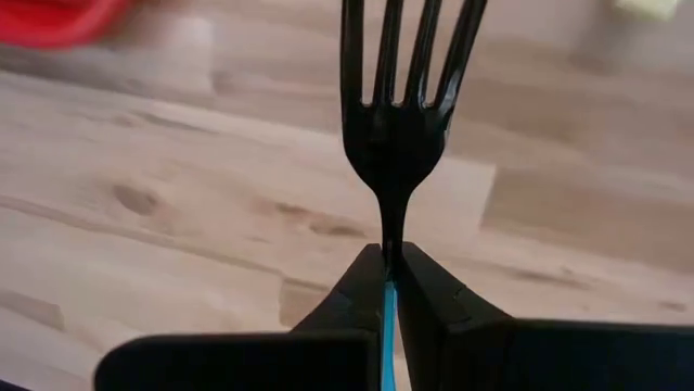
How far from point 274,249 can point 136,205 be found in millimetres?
97

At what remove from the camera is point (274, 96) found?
0.576 feet

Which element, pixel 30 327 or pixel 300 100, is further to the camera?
pixel 30 327

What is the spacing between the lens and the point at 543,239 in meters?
0.172

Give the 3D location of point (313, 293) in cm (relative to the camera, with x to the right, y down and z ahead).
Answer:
(-2.5, 6.1, 22.0)

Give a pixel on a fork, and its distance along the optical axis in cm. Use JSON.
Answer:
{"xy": [395, 139], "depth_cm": 9.1}

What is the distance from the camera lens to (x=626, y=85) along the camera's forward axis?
13.9cm

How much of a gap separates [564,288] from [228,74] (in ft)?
0.664

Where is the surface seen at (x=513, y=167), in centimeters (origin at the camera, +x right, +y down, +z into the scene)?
(7.3, -1.3, 16.2)

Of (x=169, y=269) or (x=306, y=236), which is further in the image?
(x=169, y=269)

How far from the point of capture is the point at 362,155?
0.304ft

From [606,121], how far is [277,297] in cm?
20.1

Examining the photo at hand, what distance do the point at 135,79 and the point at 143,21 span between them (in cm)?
3.2

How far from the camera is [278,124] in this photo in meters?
0.181

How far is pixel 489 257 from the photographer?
0.600ft

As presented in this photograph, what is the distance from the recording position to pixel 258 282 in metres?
0.228

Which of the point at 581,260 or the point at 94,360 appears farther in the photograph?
the point at 94,360

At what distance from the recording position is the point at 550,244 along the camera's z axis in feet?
0.565
